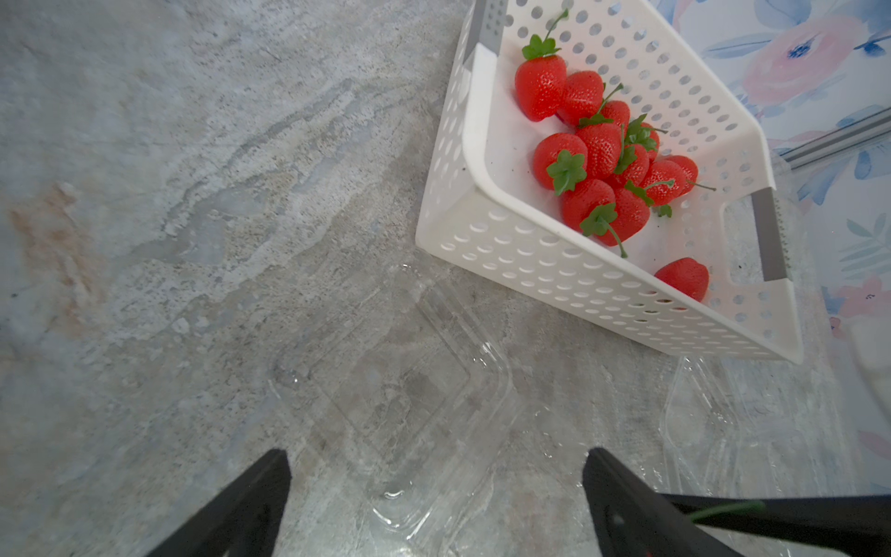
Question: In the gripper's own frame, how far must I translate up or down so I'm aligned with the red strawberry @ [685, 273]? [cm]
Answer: down by 2.9 centimetres

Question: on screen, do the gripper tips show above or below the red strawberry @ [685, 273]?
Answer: below

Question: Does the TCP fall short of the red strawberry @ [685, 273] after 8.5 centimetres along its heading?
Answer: yep

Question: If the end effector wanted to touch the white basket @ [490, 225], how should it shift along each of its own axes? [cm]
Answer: right by 2.3 centimetres, up by 4.8 centimetres, forward by 7.1 centimetres

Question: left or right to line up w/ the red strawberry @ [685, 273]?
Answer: right

